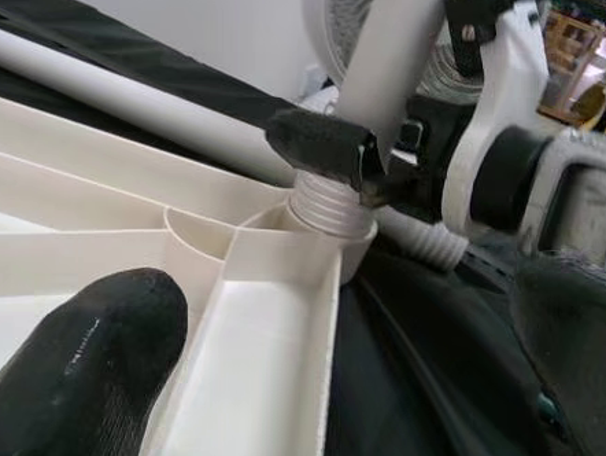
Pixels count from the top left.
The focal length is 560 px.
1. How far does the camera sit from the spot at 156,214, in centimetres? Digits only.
25.1
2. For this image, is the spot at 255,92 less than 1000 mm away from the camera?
Yep
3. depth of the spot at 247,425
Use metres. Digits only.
0.195
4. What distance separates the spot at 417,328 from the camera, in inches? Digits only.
11.4
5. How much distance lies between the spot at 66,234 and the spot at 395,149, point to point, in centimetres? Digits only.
15.7
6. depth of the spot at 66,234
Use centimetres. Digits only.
22.7
